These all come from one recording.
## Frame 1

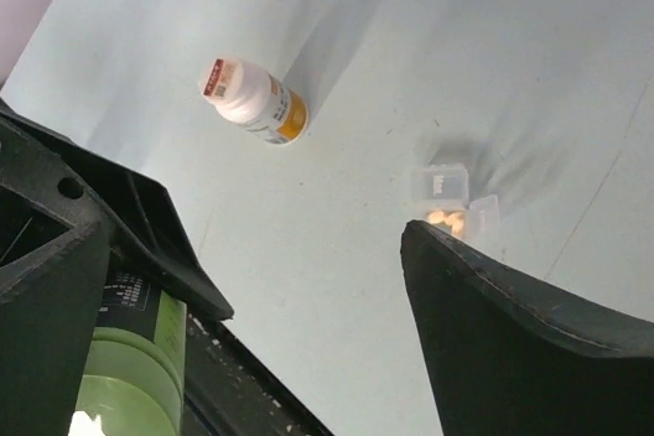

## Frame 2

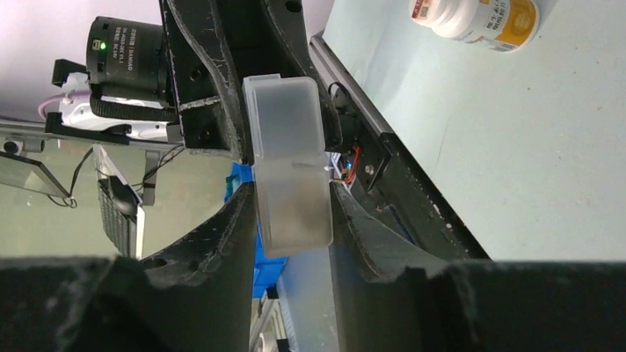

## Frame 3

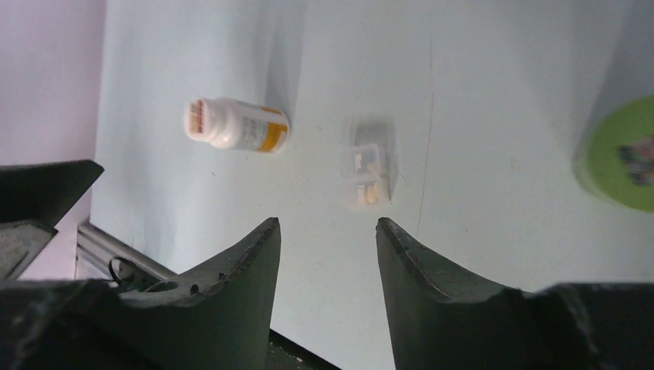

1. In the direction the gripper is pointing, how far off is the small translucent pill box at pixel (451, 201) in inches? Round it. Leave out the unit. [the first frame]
6
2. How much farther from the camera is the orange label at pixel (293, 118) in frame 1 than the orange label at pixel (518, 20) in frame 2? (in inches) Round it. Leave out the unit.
5
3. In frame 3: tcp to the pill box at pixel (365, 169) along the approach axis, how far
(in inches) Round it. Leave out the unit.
5
